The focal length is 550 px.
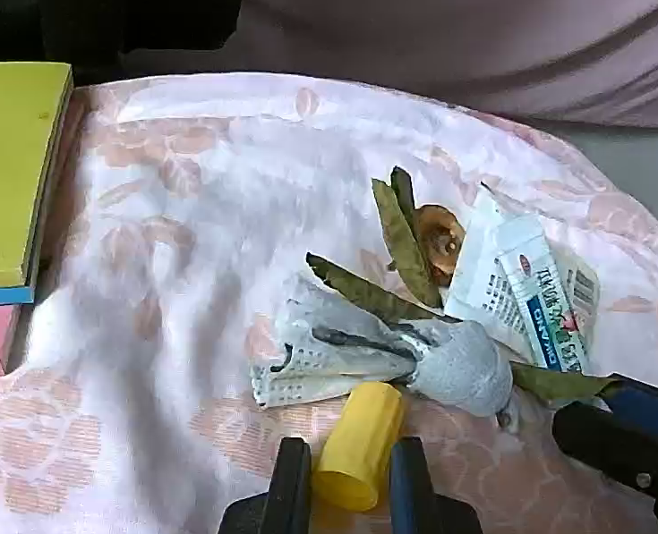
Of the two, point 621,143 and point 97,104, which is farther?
point 621,143

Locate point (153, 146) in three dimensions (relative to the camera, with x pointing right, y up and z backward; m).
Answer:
(-0.058, 0.041, -0.174)

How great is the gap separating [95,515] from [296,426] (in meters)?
0.051

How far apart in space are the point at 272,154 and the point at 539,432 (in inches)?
4.83

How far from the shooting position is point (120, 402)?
11.1cm

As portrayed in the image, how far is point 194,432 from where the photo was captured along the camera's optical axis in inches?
4.46

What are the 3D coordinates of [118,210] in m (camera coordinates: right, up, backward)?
(-0.060, 0.017, -0.149)

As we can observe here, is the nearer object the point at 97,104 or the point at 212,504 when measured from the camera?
the point at 212,504

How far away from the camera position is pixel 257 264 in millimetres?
156

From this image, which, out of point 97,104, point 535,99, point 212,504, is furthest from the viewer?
point 535,99

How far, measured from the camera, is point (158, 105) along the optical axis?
19.5 cm

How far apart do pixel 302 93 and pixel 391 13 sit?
757mm

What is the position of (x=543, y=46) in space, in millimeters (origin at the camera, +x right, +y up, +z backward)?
(401, 427, -929)

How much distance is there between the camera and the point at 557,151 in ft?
0.999

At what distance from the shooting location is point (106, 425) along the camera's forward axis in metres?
0.106

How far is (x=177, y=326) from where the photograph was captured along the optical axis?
5.17 inches

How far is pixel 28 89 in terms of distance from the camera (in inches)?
7.12

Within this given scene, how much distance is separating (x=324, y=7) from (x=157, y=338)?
841mm

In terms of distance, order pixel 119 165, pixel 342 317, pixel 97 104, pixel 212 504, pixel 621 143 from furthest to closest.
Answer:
pixel 621 143 > pixel 97 104 > pixel 119 165 > pixel 342 317 > pixel 212 504

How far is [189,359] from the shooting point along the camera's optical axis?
4.99 inches

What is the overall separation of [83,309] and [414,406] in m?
0.088

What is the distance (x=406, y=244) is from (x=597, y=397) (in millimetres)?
79

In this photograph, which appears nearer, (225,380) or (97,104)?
(225,380)
